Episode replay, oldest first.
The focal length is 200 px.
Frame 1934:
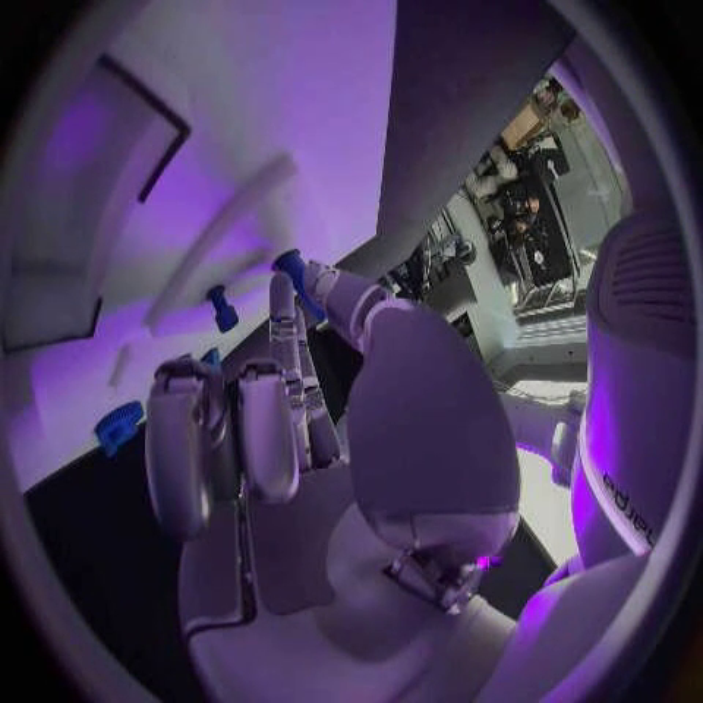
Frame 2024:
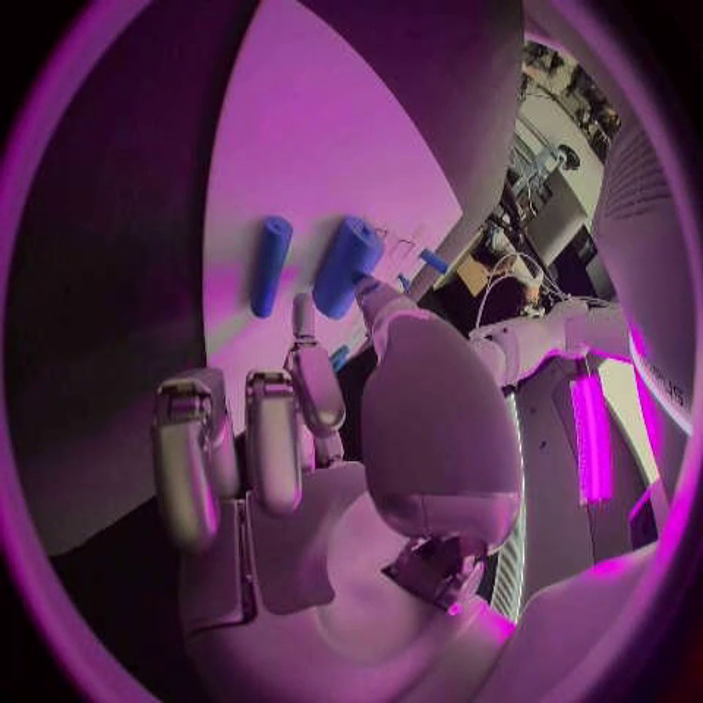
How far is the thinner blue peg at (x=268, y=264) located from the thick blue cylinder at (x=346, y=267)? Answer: 5.6 centimeters
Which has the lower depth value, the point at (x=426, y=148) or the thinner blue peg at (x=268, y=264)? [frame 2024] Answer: the thinner blue peg at (x=268, y=264)
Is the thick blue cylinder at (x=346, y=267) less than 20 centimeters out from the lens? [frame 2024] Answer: yes
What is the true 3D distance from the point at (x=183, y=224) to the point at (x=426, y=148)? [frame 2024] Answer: 16.8 centimeters
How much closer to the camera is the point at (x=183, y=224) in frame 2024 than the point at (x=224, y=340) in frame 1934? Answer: 12.3 centimeters
